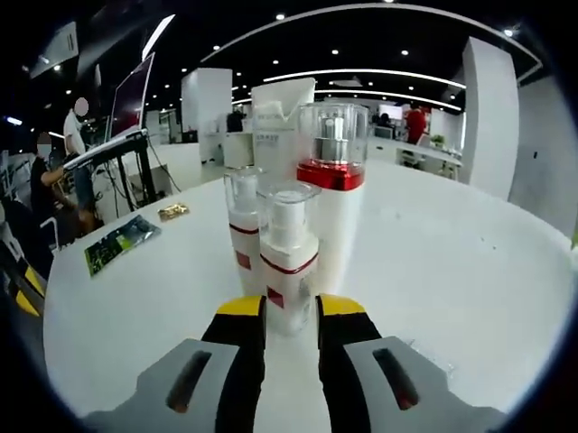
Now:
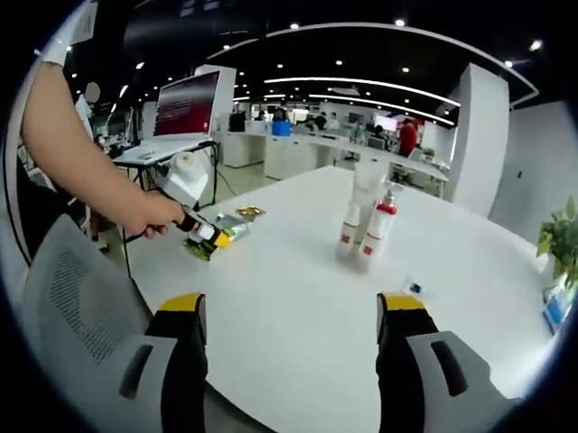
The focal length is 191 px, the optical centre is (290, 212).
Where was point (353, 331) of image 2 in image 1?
out of view
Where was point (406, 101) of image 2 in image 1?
[411, 88]
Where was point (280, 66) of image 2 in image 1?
[276, 62]
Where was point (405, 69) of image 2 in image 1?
[405, 52]
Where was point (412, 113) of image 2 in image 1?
[417, 101]
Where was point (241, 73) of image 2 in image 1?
[238, 74]
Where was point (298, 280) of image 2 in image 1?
[151, 327]
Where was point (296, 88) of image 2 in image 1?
hidden
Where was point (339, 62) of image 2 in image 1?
[335, 52]
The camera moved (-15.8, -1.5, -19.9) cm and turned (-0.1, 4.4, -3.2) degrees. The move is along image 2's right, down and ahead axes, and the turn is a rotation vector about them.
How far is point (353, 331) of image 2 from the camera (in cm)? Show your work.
In image 1: out of view, so can't triangulate
Depth ≈ 21.8 cm
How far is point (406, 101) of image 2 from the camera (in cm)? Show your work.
In image 1: (411, 88)
Lens distortion: too large to triangulate
Depth ≈ 430.8 cm
